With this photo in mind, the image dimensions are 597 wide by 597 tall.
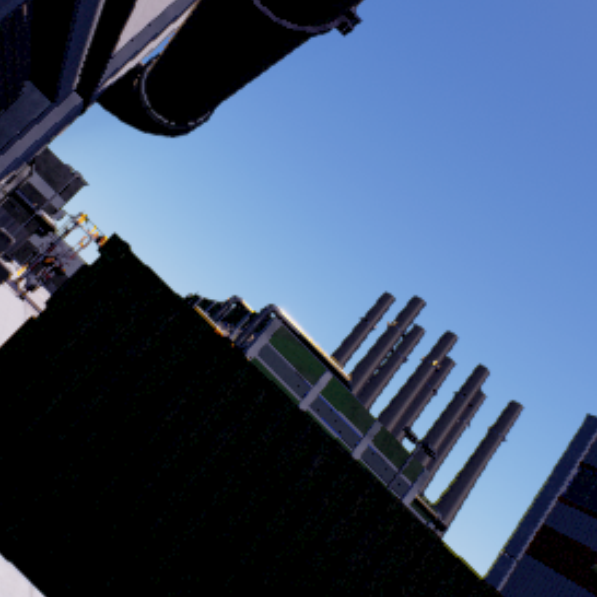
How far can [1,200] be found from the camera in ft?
143

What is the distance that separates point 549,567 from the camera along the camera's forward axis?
3197 cm

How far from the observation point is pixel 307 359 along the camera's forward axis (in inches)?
2992

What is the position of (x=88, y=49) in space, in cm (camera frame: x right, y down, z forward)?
(-243, -290, 758)

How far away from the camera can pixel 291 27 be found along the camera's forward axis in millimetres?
5269

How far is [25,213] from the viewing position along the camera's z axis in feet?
211

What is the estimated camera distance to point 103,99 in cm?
1123

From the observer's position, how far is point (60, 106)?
9704 millimetres

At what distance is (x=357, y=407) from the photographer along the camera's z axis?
78550 mm

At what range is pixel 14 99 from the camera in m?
8.40
